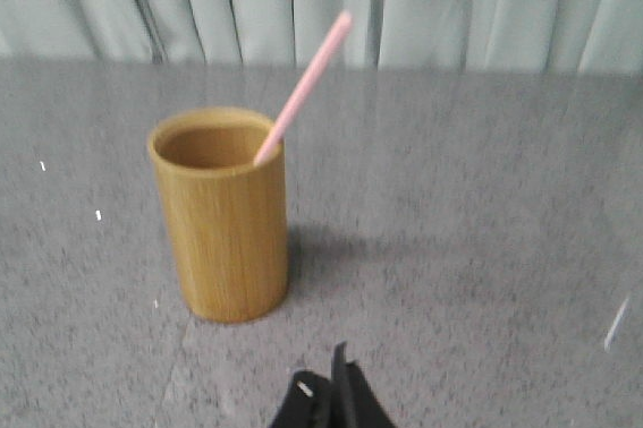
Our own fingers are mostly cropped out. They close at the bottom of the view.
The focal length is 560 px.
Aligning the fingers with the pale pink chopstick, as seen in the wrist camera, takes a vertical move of 3 inches up.
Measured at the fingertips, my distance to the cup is 9 inches.
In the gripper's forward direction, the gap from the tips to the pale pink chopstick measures 8 inches.
